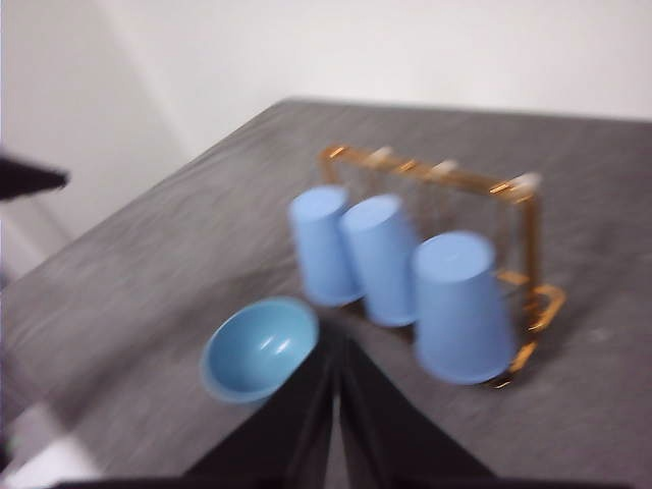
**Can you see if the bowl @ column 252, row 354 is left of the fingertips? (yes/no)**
yes

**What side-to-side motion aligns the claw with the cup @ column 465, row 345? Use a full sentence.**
The lateral move that lines the hand up with the cup @ column 465, row 345 is 10.3 cm right.

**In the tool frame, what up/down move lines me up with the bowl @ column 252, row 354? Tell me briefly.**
You'd move 22.6 cm down.

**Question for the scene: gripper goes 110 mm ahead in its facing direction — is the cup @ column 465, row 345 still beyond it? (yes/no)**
yes

